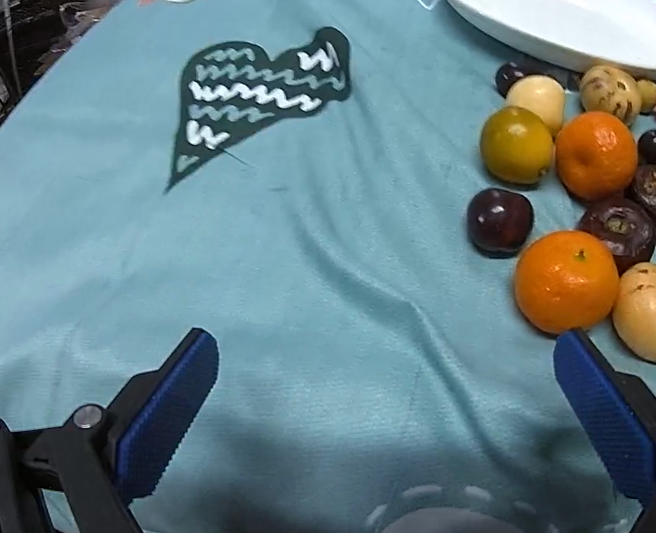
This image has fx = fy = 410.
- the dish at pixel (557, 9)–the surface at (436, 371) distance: 36.3 centimetres
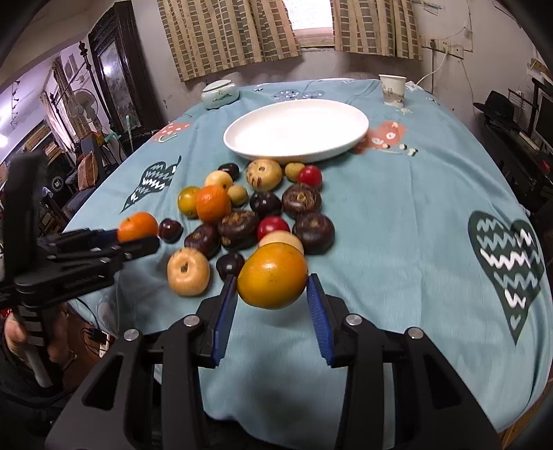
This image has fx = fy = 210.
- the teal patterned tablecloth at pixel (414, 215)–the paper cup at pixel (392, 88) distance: 38.9 centimetres
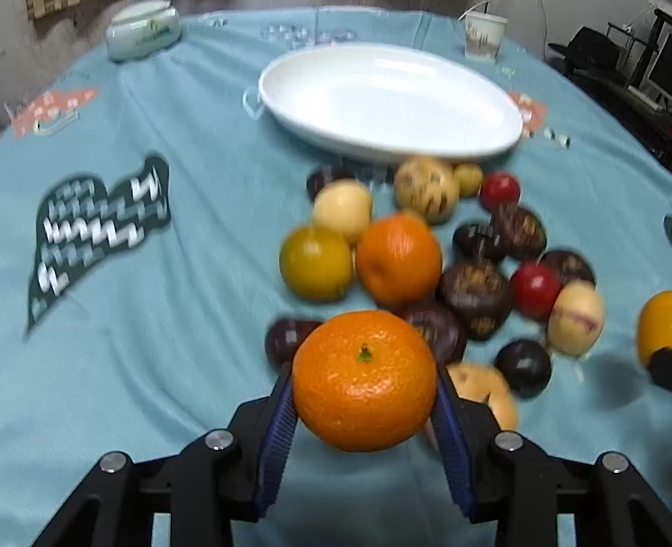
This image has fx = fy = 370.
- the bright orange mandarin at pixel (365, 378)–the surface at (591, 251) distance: 24.1 centimetres
